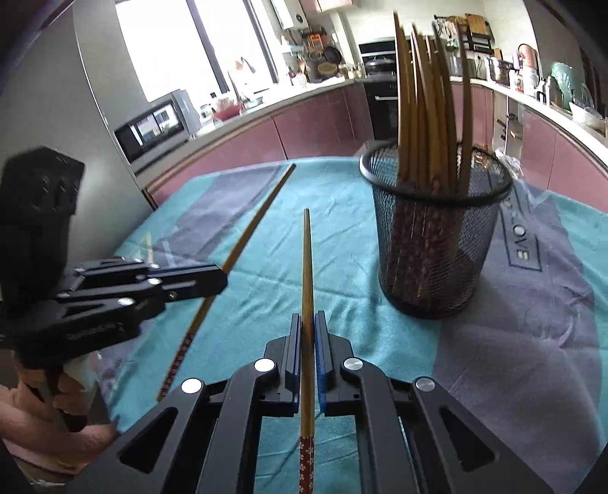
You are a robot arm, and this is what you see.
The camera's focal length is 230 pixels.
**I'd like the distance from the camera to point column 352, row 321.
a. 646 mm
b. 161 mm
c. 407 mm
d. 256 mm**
b. 161 mm

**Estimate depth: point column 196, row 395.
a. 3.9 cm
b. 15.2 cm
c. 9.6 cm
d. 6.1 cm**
d. 6.1 cm

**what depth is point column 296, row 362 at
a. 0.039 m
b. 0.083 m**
b. 0.083 m

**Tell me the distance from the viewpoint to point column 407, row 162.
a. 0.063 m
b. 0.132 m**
b. 0.132 m

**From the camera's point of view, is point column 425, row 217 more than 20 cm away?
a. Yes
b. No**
b. No

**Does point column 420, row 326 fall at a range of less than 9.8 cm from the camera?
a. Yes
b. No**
b. No

